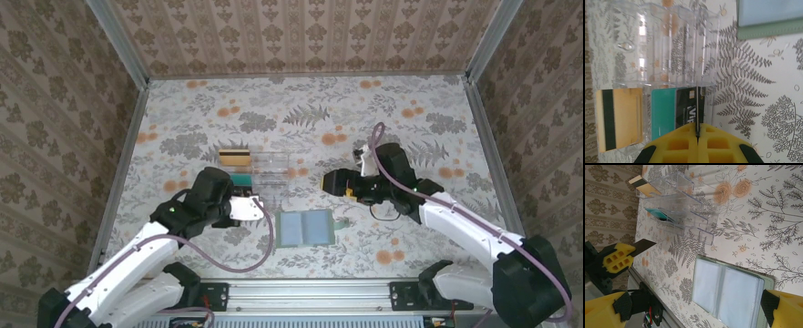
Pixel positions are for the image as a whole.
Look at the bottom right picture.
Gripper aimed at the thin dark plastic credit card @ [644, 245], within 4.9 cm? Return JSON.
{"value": false}
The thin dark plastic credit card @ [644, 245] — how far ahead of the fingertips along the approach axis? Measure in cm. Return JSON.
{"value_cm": 19.1}
